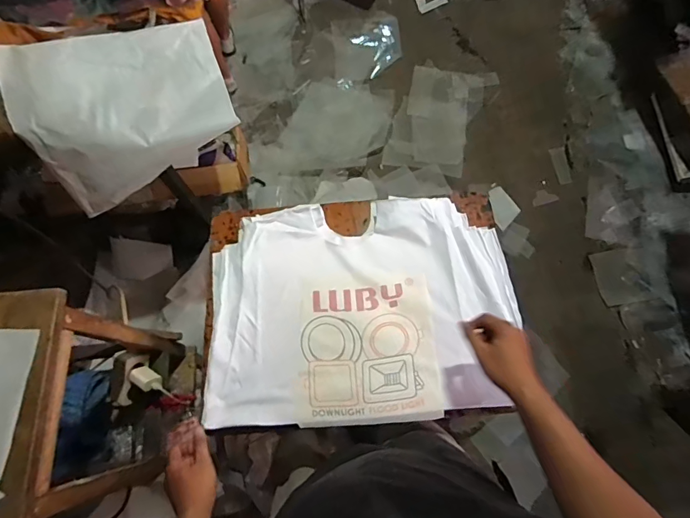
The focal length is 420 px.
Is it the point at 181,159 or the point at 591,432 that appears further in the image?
the point at 591,432

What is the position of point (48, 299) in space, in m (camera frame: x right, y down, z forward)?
(-0.405, 0.055, 0.568)

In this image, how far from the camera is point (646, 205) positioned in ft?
5.81

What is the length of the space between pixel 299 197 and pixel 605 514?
4.449 ft

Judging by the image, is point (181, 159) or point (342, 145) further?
point (342, 145)

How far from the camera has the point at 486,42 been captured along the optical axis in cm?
201.6

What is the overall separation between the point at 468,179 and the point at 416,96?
0.46 meters

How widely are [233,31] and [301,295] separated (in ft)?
5.67

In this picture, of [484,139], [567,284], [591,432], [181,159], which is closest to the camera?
[181,159]

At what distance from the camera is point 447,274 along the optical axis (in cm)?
82.0

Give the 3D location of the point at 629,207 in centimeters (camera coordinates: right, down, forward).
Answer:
(120.9, -21.9, 177.3)

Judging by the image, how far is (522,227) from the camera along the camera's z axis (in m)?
1.71

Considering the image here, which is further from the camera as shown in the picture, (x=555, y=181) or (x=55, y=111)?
(x=555, y=181)

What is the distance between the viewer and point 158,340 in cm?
91.1

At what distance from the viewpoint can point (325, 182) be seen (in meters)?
1.70

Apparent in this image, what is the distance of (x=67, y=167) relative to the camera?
3.237ft

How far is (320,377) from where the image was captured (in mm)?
752

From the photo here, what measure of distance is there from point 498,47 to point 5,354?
2171 mm

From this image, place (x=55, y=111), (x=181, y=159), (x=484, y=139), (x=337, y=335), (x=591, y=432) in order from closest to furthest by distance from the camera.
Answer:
(x=337, y=335) < (x=55, y=111) < (x=181, y=159) < (x=591, y=432) < (x=484, y=139)

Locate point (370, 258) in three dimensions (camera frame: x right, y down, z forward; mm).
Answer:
(52, -2, 844)

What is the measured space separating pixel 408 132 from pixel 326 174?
0.44 m

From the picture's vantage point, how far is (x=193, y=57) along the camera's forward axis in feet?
3.34

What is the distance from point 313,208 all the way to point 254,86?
134.4cm
